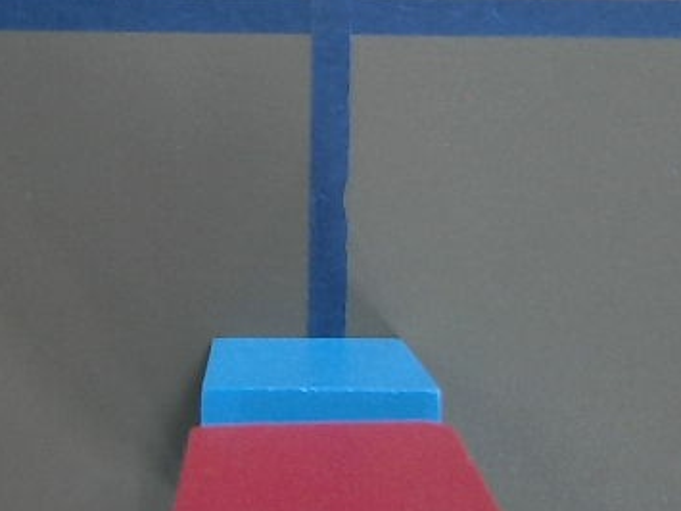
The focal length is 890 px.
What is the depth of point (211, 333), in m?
0.227
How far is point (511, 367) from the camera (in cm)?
22.8
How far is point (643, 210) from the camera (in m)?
0.228
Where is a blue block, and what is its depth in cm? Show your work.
Location: (261, 381)
Edge pixels: (204, 381), (434, 381)
Size in pixels = 434 − 204 = 230 px
Real size ≈ 4.8 cm
Distance from the camera = focal length × real size ÷ size in pixels = 890 × 4.8 ÷ 230 = 18.6 cm
